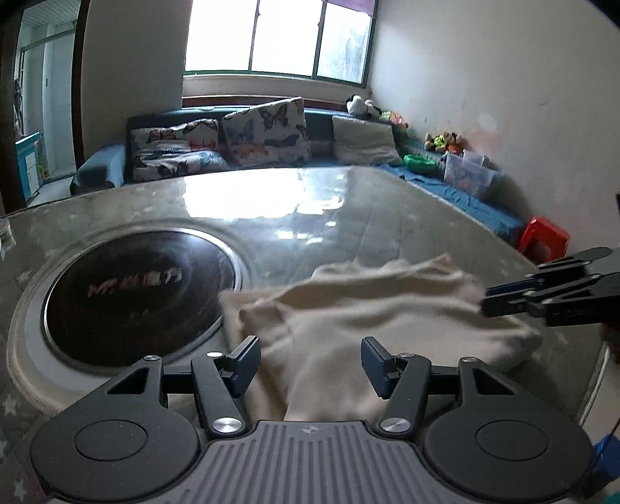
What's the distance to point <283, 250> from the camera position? 34.2 cm
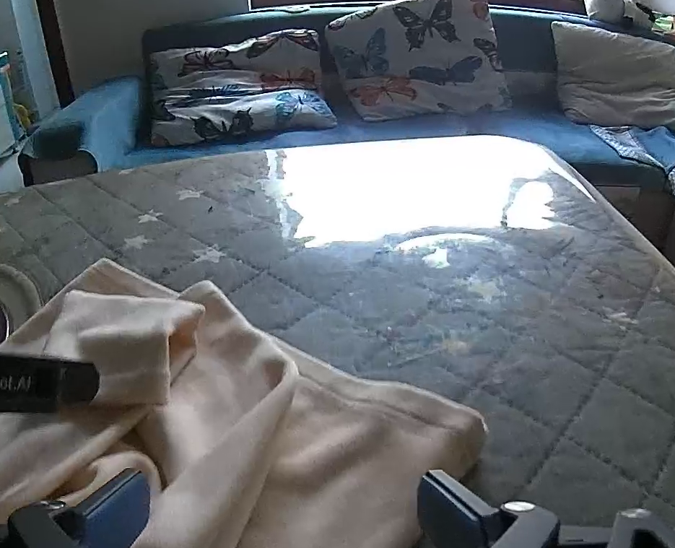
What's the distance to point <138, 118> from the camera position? 171.2 cm
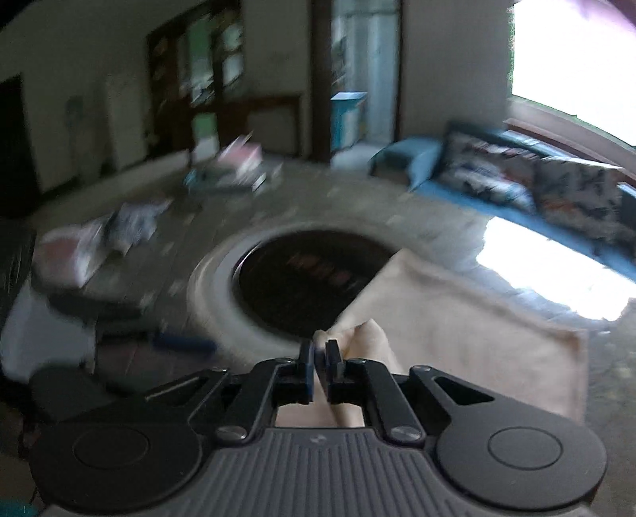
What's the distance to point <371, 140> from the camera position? 382.8 cm
